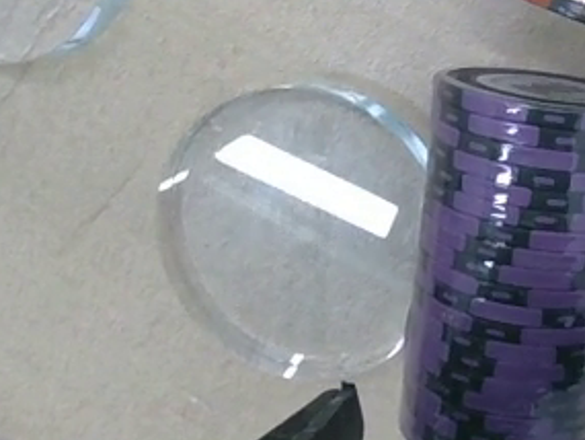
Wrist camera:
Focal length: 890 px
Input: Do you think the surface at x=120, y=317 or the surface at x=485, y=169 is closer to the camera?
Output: The surface at x=485, y=169, I think.
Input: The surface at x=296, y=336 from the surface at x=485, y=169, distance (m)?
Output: 0.078 metres or so.
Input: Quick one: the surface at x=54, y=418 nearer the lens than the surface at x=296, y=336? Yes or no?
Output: no
